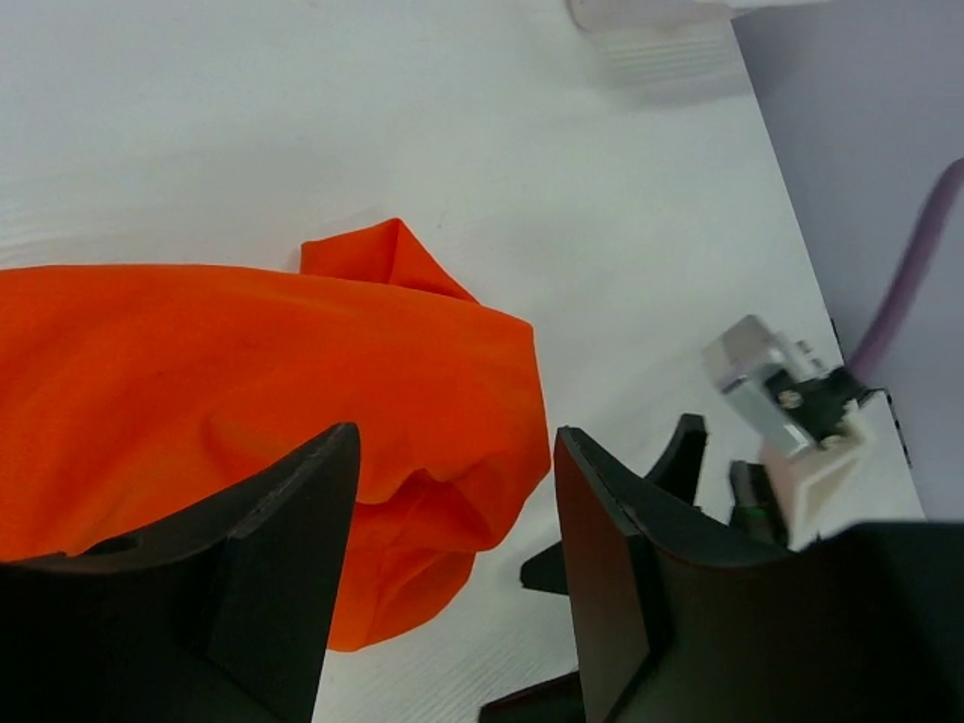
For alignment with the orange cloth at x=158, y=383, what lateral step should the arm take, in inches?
Left: 4.2 in
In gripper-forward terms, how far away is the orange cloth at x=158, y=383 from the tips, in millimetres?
About 46 mm
